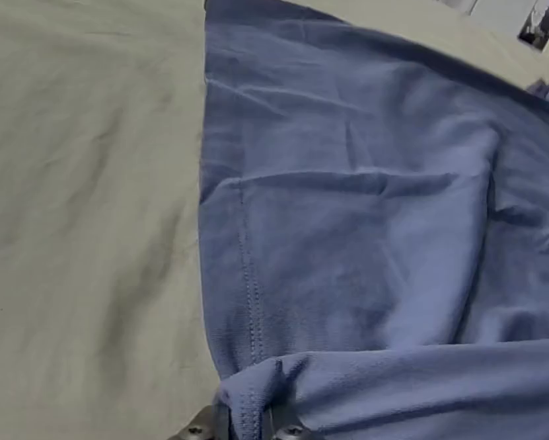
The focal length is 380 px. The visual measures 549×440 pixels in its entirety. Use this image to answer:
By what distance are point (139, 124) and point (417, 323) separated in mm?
166

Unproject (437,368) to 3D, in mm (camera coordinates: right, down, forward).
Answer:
(65, 57, 132)

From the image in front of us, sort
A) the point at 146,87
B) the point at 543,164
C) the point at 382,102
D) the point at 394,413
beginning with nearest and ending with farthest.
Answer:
the point at 394,413, the point at 146,87, the point at 382,102, the point at 543,164

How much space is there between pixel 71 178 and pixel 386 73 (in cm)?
25.0

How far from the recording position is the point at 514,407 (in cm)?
13.4

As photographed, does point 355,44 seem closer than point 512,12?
Yes

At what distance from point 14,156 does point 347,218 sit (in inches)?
6.46

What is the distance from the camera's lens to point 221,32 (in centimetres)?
27.4

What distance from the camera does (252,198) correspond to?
16.9cm

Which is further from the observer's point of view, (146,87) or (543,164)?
(543,164)

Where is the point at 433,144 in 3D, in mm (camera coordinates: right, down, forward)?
(110, -53, 245)

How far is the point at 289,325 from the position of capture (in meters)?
0.135

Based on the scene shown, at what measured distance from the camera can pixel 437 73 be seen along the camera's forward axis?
0.343m

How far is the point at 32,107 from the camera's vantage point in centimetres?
17.6

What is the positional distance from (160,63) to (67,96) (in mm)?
69

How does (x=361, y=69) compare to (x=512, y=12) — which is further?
(x=512, y=12)

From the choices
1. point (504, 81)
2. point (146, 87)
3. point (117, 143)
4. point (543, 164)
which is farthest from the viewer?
point (504, 81)

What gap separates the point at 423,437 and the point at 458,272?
80 mm

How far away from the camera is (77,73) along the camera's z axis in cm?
20.3

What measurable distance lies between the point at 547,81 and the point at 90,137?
921 millimetres

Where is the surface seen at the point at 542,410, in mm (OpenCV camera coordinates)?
(132, 88, 137)

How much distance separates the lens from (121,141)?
0.176m

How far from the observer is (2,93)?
17.8 cm
